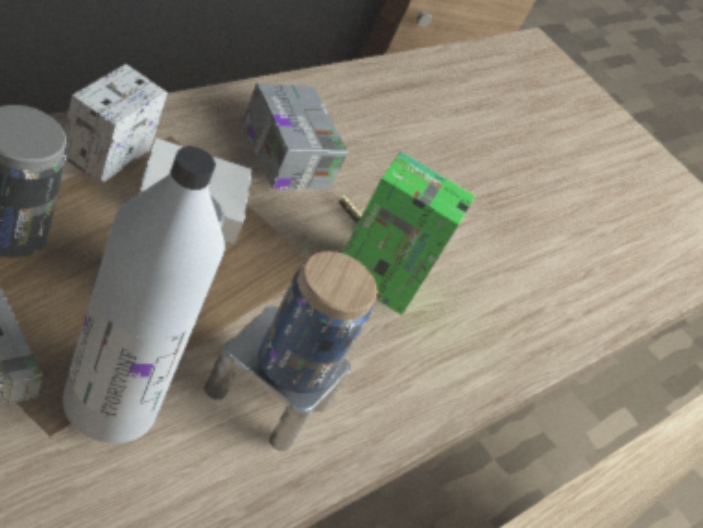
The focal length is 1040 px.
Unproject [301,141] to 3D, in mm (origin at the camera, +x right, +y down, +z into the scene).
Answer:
(-60, -145, 1247)

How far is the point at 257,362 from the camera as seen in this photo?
3.218 ft

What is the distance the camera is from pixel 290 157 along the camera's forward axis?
123.7cm

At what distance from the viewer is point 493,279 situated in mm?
1308

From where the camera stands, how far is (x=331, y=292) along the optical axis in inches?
35.40

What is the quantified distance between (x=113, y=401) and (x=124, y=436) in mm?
56

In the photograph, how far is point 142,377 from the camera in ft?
2.87

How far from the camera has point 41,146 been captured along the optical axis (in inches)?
38.28

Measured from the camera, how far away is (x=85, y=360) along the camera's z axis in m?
0.88

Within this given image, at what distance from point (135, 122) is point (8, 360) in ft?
1.11

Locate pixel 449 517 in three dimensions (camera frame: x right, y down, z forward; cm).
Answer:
(19.2, 49.9, 201.2)

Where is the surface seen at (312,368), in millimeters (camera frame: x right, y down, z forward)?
(-36, 95, 941)

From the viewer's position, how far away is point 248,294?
3.712 ft

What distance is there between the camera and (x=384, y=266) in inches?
46.03

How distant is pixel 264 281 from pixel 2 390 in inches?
13.34
